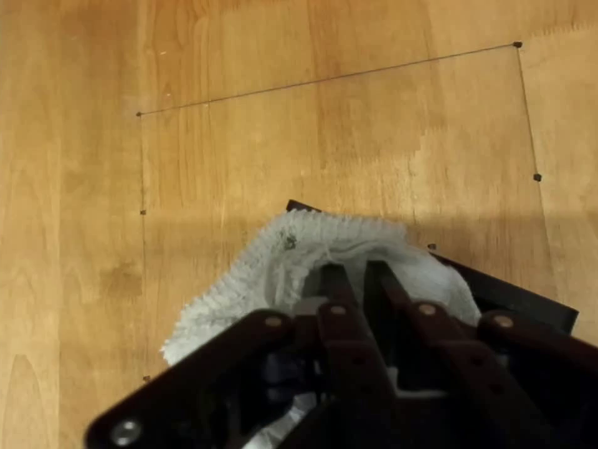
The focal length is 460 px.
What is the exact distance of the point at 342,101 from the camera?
14.25 inches

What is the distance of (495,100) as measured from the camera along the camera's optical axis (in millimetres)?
345

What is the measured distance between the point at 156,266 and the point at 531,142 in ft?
0.983

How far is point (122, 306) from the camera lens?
369mm

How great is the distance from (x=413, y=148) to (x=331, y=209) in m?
0.076

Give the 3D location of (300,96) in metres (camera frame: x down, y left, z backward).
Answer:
(-0.102, -0.001, -0.368)

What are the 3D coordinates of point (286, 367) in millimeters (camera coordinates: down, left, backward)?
(37, 3, -119)

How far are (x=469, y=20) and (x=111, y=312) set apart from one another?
1.193ft

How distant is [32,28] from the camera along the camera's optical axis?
1.369 feet

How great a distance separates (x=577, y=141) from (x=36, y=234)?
43.4 centimetres

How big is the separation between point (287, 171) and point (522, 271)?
0.183 metres

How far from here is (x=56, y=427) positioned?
1.195 feet

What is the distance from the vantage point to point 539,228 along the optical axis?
1.078 ft

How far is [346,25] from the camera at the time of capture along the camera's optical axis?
370mm

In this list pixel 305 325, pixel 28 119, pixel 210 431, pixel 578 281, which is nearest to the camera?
pixel 210 431

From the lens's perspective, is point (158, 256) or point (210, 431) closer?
point (210, 431)

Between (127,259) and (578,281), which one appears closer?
(578,281)

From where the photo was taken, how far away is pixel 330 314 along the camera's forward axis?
0.412 ft

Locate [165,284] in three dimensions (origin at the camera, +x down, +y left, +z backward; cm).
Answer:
(4.9, 10.9, -36.6)

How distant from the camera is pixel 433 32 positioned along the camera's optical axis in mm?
359

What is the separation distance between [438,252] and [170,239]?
0.208m

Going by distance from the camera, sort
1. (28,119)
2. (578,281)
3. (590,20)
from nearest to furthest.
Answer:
(578,281), (590,20), (28,119)

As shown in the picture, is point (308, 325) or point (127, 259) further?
point (127, 259)
